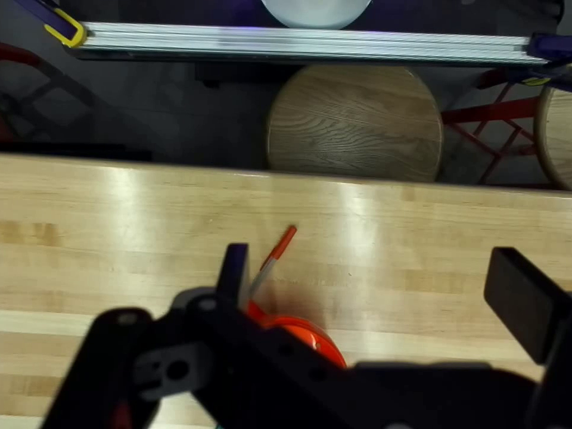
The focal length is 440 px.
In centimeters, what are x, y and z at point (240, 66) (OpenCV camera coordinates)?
(-14.2, -46.4, 137.0)

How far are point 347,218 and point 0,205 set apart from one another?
0.398 meters

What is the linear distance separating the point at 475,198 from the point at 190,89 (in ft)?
3.687

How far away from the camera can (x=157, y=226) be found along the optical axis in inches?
20.01

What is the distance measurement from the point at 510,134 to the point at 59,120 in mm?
1488

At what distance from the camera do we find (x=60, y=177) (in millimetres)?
499

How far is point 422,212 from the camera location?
19.95 inches

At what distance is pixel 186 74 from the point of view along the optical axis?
55.62 inches

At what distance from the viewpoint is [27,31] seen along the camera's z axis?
4.596 feet

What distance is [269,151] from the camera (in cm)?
81.4

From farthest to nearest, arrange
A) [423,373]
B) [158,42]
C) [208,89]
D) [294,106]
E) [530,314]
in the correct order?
[208,89], [294,106], [158,42], [530,314], [423,373]

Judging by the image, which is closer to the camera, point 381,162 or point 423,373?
point 423,373

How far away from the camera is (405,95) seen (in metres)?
0.797

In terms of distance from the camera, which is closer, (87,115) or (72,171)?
(72,171)

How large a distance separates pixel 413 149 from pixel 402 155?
0.023 metres

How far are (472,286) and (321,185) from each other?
0.220 m

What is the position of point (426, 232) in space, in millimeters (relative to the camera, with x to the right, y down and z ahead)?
(164, 21, 510)

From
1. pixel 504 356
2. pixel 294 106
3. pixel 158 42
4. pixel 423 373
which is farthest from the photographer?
pixel 294 106

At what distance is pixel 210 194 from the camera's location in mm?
503

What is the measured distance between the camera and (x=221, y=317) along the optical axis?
0.357ft

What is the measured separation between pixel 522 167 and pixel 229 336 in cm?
159.8

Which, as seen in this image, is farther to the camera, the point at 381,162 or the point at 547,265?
the point at 381,162

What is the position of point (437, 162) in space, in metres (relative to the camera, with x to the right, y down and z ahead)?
(0.285, -0.097, 0.818)
